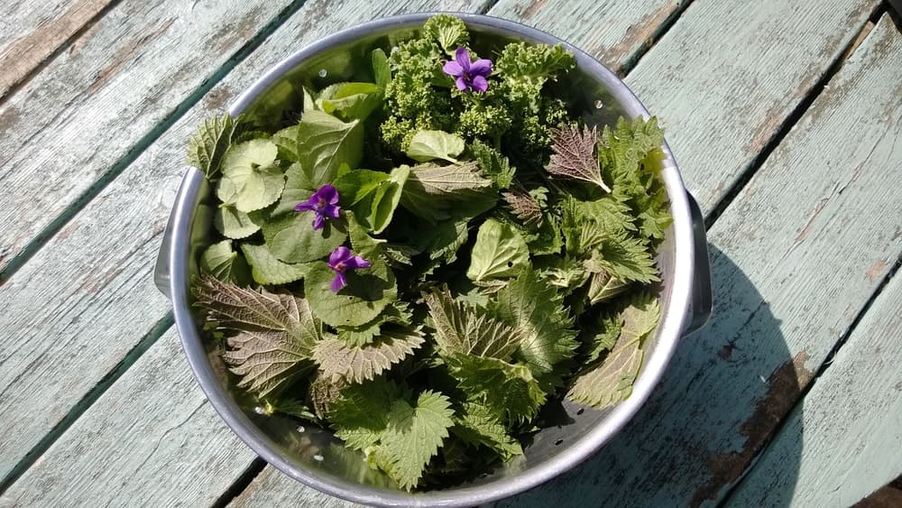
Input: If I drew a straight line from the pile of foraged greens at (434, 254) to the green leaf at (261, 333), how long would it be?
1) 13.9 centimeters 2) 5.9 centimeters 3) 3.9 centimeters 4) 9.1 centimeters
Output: 4
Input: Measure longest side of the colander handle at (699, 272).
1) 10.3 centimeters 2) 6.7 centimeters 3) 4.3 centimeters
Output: 2
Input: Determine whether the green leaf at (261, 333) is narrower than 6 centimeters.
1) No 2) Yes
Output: 2
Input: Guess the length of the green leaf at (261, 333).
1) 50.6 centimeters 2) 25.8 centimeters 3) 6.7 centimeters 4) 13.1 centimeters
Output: 3
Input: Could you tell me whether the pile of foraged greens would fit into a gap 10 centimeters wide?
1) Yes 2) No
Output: 2
